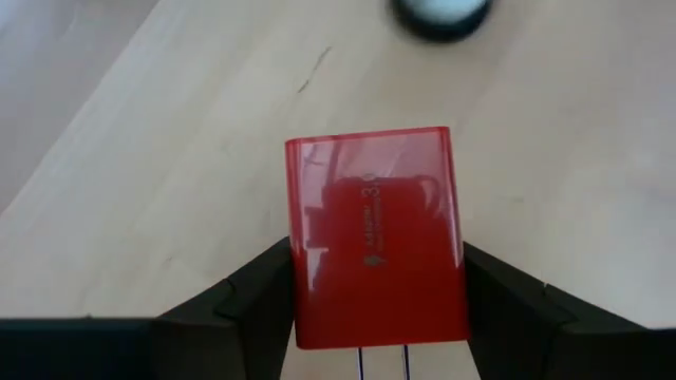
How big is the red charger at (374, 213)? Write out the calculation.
True size ≈ 5.5 cm
Edges: (369, 132), (383, 345)
Size in pixels = √((383 - 369)² + (345 - 132)²) = 213 px
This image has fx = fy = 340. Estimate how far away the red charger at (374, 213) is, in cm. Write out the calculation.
Depth = focal length · true size / size in pixels = 340 · 5.5 / 213 = 8.8 cm
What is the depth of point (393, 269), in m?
0.087
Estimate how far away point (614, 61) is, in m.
0.153
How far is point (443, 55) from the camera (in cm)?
15.1
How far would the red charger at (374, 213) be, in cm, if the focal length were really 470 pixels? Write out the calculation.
Depth = focal length · true size / size in pixels = 470 · 5.5 / 213 = 12.1 cm
